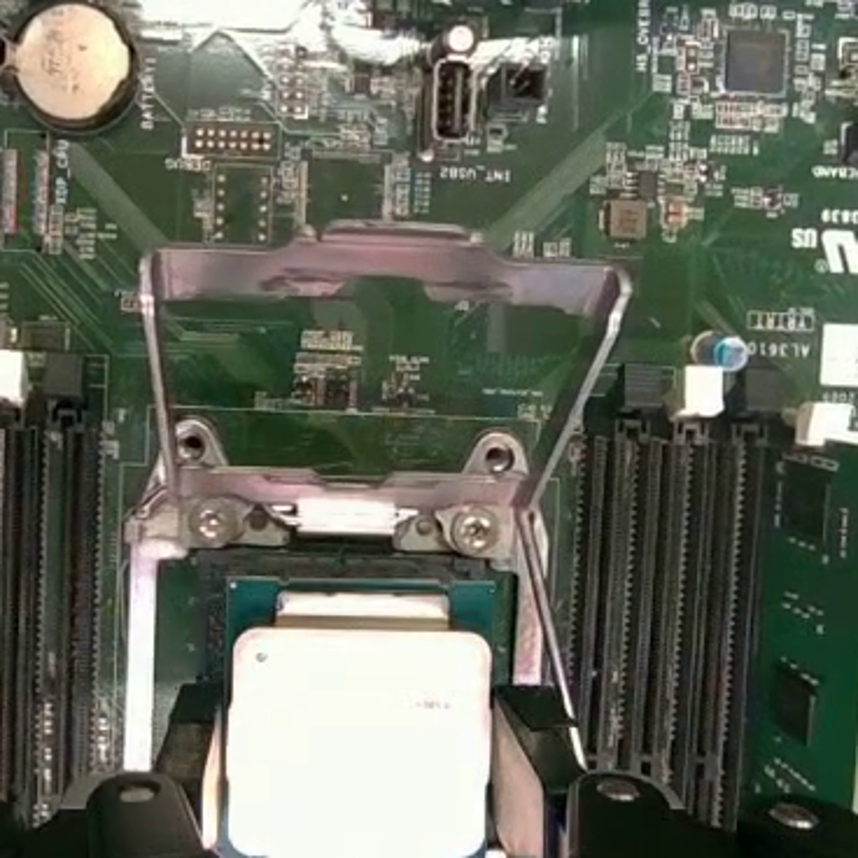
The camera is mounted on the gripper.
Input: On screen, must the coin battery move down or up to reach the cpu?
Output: down
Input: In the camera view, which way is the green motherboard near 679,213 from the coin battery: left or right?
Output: right
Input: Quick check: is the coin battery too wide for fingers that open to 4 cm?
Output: nope
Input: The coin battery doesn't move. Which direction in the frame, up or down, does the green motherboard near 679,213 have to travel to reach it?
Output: up
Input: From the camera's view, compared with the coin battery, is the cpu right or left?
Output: right
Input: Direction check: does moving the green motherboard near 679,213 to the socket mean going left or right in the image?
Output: left
